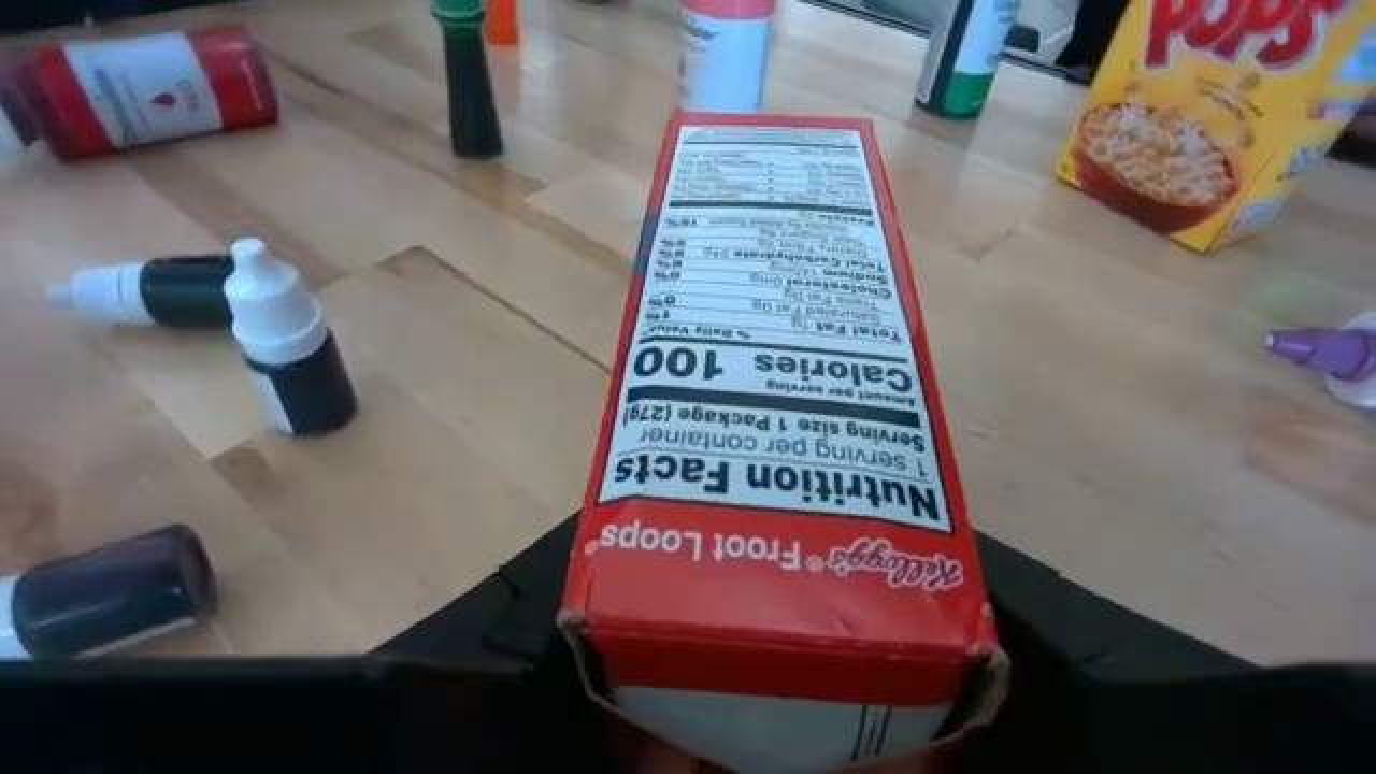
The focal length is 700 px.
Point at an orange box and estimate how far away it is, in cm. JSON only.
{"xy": [1235, 82], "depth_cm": 23.7}
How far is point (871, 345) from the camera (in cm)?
9.1
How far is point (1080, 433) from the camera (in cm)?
18.9
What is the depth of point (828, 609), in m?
0.063
